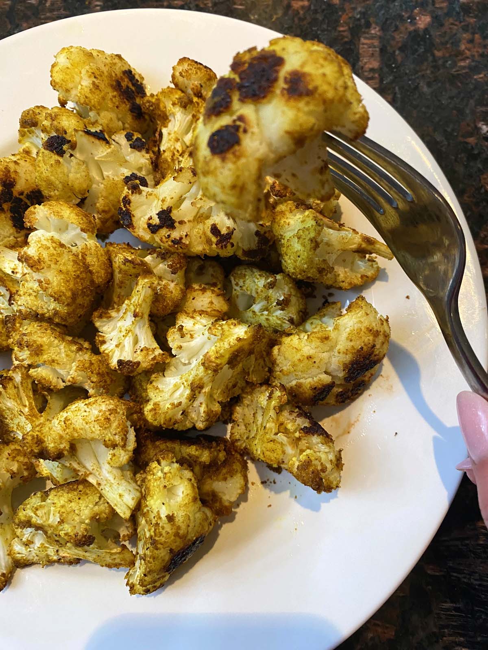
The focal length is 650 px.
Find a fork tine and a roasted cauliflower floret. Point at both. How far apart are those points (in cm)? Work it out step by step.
Fork tine: at (367, 162), depth ≈ 19.7 cm
Roasted cauliflower floret: at (275, 122), depth ≈ 15.4 cm
Gap in the image plane ≈ 3.0 cm
Depth gap = 19.7 - 15.4 = 4.3 cm
Straight-line distance = √(gap in the image plane² + depth gap²) = √(3.0² + 4.3²) = 5.2 cm
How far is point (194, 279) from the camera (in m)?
0.24
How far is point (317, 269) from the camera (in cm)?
22.1
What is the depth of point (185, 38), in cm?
25.1
